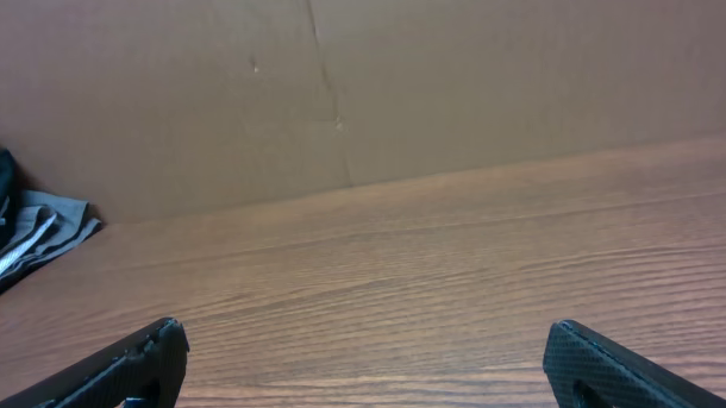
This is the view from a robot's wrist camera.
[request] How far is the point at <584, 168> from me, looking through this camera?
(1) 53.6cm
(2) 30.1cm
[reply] (1) 53.6cm
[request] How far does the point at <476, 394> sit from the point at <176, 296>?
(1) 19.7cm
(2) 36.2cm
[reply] (2) 36.2cm
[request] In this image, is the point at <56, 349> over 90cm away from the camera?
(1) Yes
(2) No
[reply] (2) No
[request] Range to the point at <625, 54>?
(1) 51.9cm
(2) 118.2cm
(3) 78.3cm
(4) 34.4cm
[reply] (1) 51.9cm
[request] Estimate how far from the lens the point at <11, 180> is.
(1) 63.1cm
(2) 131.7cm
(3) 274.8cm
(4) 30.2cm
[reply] (1) 63.1cm
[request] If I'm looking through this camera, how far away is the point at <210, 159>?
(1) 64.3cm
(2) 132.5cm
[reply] (1) 64.3cm
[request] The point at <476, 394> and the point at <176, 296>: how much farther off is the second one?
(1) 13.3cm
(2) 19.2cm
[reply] (2) 19.2cm
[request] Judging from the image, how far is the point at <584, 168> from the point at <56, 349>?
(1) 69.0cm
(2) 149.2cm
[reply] (1) 69.0cm
